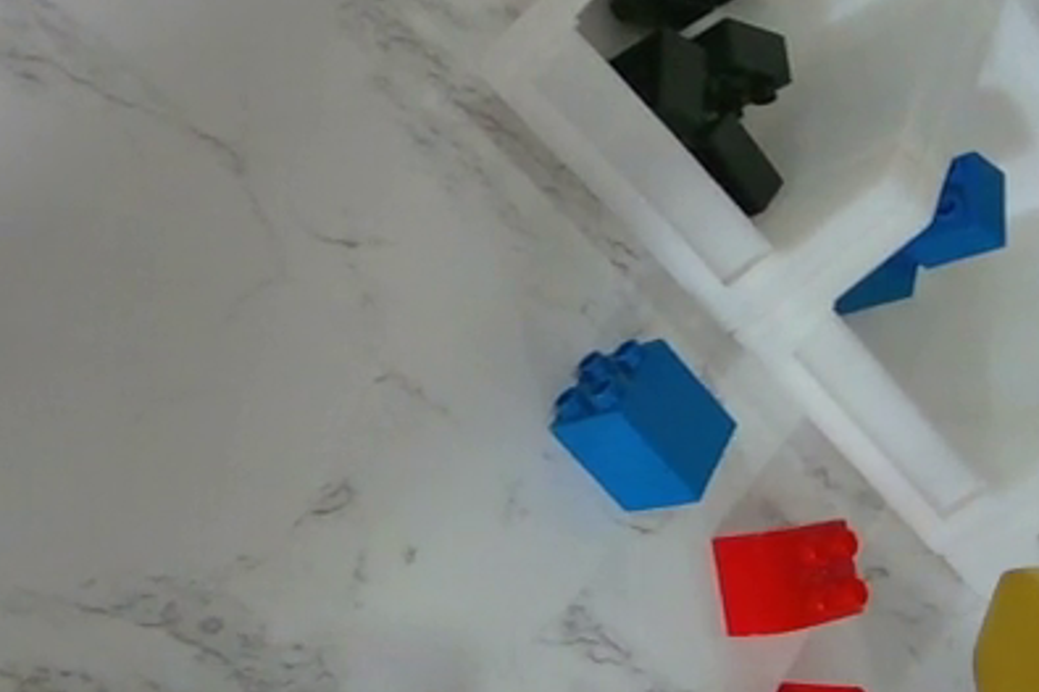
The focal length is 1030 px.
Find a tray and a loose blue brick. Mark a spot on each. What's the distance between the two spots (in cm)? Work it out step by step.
Tray: pixel (572, 146), depth ≈ 30.6 cm
Loose blue brick: pixel (643, 422), depth ≈ 29.3 cm
Difference across the image ≈ 8.2 cm
Depth difference = 30.6 − 29.3 = 1.3 cm
Total distance = √(difference across the image² + depth difference²) = √(8.2² + 1.3²) = 8.3 cm
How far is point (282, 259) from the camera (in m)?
0.28
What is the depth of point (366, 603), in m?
0.27
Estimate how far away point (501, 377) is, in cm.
30.9
